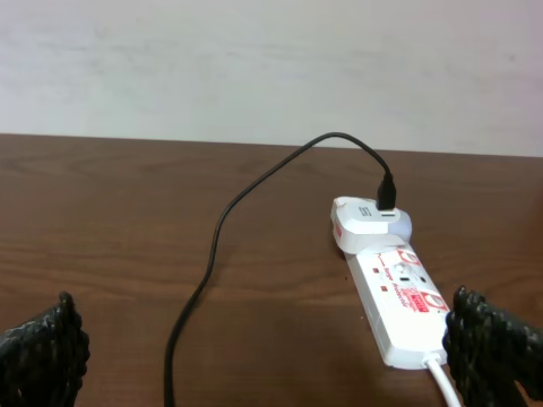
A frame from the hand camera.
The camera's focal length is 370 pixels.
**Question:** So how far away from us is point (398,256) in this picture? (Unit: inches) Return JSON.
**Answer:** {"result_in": 13.2}

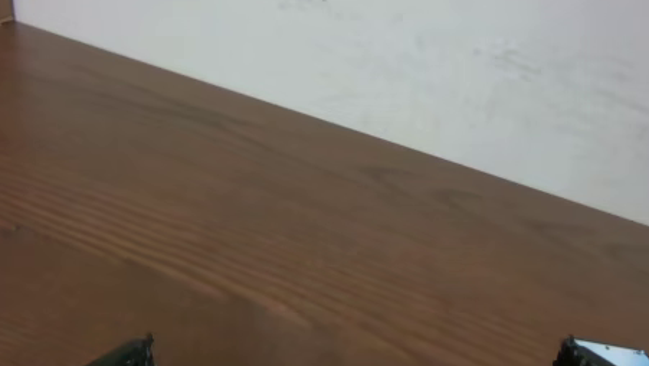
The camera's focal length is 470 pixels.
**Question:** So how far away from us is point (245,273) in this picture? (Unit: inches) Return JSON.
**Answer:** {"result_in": 13.8}

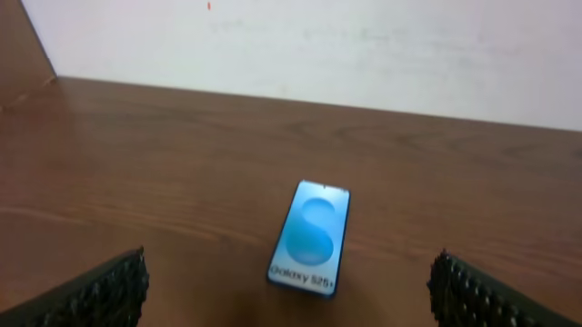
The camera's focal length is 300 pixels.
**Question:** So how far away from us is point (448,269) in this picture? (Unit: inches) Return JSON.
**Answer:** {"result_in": 3.4}

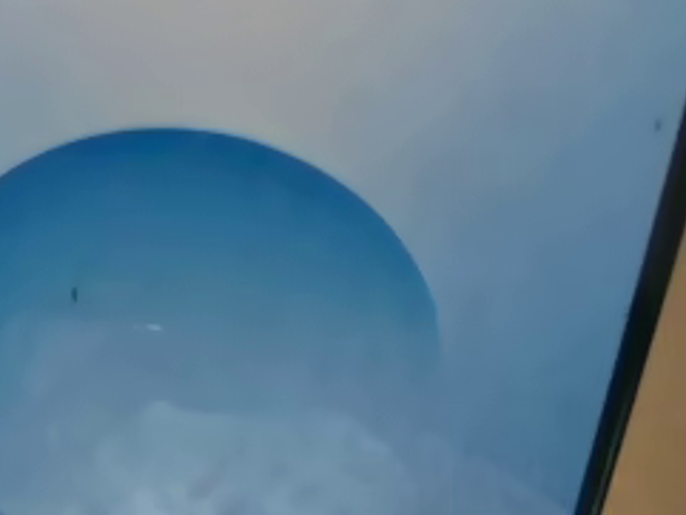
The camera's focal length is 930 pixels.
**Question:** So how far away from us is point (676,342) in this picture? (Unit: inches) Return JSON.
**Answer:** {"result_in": 35.6}

